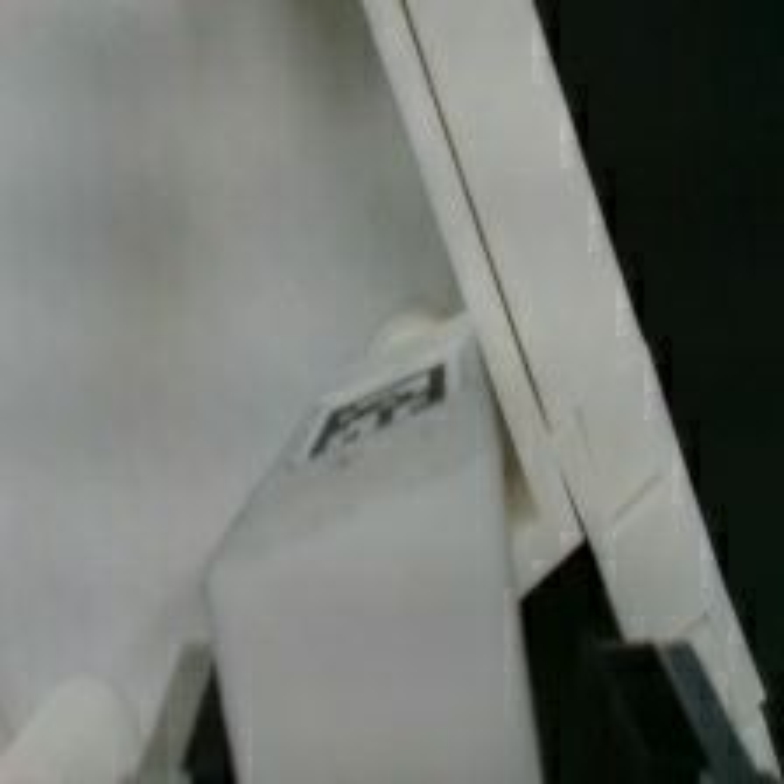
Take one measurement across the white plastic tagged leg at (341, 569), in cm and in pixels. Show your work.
Physical size ≈ 3.0 cm
Edges: (211, 585), (507, 550)
Size in the image = √((507 − 211)² + (585 − 550)²) = 298 px
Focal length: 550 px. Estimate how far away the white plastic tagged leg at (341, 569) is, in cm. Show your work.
Depth = focal length × physical size ÷ size in the image = 550 × 3.0 ÷ 298 = 5.5 cm
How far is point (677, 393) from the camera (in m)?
0.141
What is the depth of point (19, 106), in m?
0.146
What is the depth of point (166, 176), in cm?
14.6
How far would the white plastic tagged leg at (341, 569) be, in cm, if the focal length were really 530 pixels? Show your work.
Depth = focal length × physical size ÷ size in the image = 530 × 3.0 ÷ 298 = 5.3 cm
